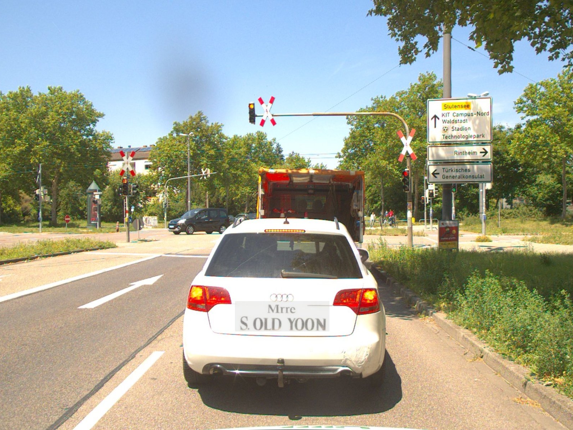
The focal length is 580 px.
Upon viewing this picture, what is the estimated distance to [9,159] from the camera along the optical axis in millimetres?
65789

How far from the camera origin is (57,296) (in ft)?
34.4

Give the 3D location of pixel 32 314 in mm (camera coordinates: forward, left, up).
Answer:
(8788, 3828, -1427)

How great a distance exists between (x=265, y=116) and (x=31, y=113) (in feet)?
159

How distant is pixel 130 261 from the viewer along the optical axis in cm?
1795

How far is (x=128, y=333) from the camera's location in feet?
23.5

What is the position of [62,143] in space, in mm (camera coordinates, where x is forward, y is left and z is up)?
(66228, 25545, 7821)

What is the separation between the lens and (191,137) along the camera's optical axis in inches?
3030

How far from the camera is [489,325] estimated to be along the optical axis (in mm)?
6875

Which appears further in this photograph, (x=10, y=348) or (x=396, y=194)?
(x=396, y=194)

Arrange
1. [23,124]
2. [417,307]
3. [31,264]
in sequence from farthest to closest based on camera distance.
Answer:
[23,124]
[31,264]
[417,307]

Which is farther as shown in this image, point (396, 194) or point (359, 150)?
point (396, 194)

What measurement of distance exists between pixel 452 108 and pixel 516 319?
13.6 m

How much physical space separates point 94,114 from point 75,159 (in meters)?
7.23

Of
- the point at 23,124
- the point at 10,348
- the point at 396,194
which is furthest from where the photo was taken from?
the point at 396,194

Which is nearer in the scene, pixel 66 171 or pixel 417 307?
pixel 417 307

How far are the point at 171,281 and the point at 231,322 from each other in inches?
342

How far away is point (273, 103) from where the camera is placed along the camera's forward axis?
25512mm

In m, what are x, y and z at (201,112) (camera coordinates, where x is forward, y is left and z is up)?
(77.29, 11.31, 13.06)

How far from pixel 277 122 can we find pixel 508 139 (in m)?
44.6

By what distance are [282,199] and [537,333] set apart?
33.1 feet

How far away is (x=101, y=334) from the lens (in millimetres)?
7184

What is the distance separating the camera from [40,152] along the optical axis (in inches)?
2596
